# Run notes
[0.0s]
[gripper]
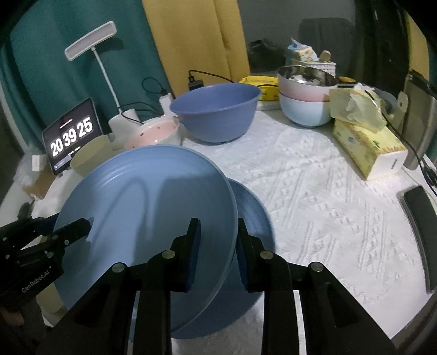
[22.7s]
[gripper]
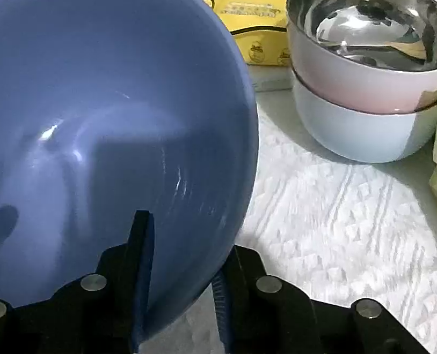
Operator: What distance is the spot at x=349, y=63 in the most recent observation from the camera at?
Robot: ~15.0 centimetres.
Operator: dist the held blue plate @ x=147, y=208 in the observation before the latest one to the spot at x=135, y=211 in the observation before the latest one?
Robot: ~1.5 centimetres.
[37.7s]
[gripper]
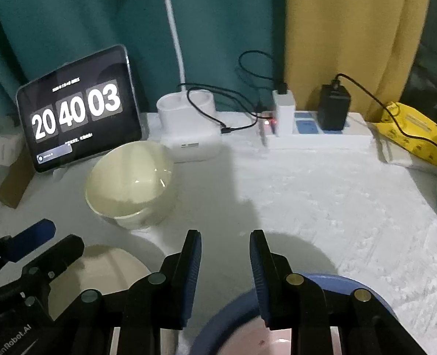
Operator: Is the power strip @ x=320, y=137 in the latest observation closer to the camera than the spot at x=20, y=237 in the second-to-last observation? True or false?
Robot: False.
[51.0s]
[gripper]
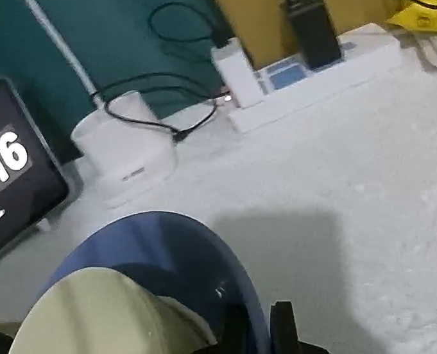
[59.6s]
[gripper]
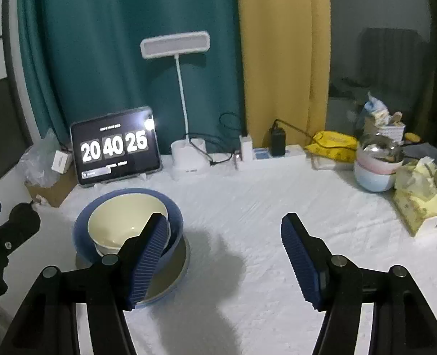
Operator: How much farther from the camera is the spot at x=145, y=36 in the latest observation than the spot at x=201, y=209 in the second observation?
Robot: 33.9 centimetres.
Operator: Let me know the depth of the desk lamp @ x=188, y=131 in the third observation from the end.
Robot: ~35.1 centimetres.
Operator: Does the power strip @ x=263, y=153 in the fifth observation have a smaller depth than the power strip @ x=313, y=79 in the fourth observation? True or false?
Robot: False.
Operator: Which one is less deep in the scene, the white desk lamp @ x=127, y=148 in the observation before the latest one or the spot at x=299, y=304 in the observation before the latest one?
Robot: The spot at x=299, y=304 in the observation before the latest one.
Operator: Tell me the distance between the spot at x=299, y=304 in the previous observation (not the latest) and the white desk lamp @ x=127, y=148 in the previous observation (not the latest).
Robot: ~25.9 centimetres.
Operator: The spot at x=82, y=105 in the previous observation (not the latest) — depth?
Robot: ~44.9 centimetres.
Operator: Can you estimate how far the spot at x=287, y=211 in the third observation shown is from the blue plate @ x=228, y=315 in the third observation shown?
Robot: ~16.5 centimetres.
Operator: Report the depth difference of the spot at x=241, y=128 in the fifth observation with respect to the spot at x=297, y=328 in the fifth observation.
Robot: ~38.6 centimetres.
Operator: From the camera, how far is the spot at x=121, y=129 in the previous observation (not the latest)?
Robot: ~40.3 centimetres.
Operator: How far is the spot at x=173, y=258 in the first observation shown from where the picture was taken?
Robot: ~7.3 centimetres.
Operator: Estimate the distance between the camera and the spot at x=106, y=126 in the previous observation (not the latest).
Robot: ~39.8 centimetres.
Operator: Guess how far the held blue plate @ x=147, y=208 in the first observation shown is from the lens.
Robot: ~16.1 centimetres.
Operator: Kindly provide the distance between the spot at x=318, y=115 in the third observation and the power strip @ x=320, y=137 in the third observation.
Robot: ~3.9 centimetres.
